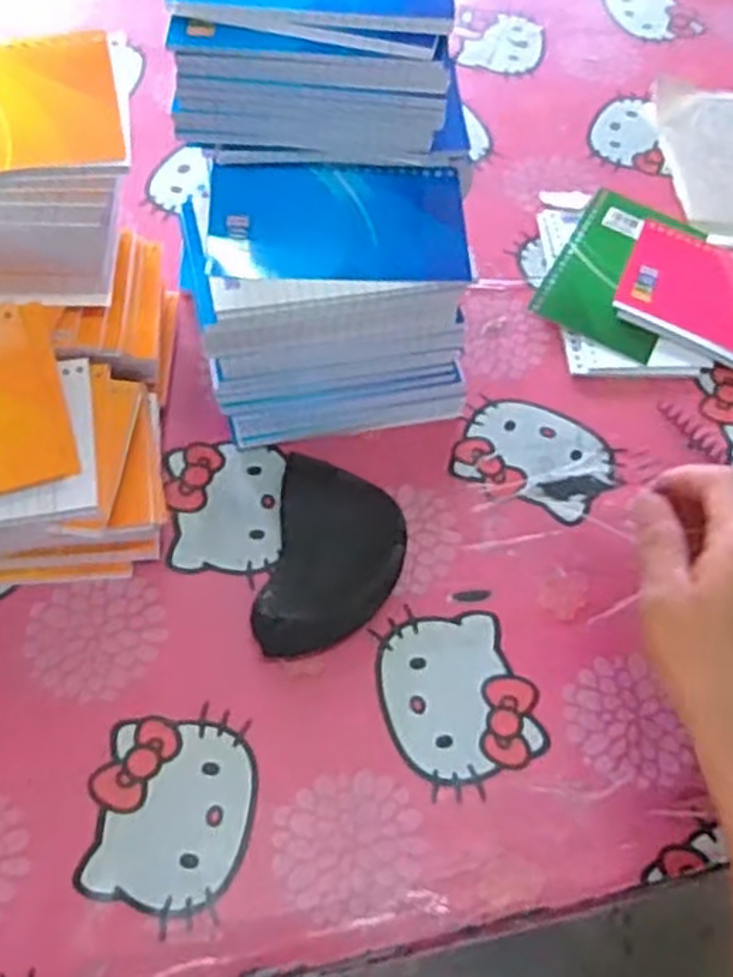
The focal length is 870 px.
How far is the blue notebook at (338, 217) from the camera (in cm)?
44.6
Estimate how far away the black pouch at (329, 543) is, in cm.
44.6
